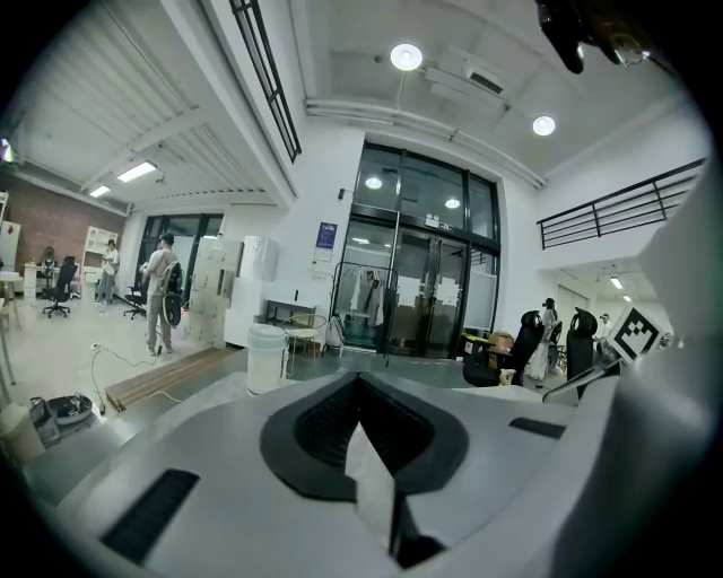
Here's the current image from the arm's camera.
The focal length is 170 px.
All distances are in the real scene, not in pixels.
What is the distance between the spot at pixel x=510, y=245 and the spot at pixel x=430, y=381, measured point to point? Roughly 327.9 centimeters.
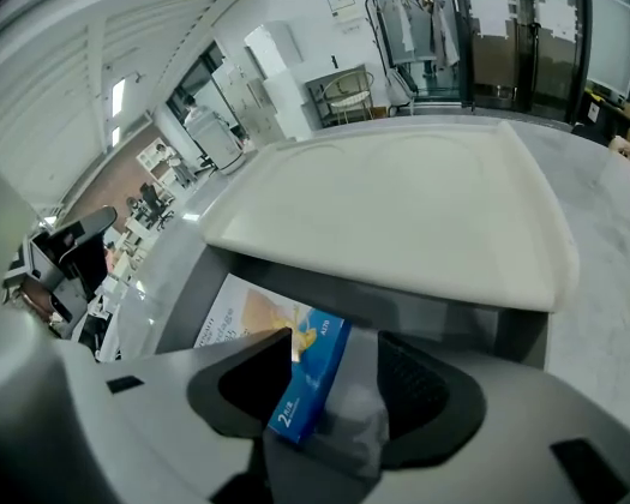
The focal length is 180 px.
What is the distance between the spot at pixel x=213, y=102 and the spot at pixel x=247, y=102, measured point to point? Roughly 186.5 centimeters.
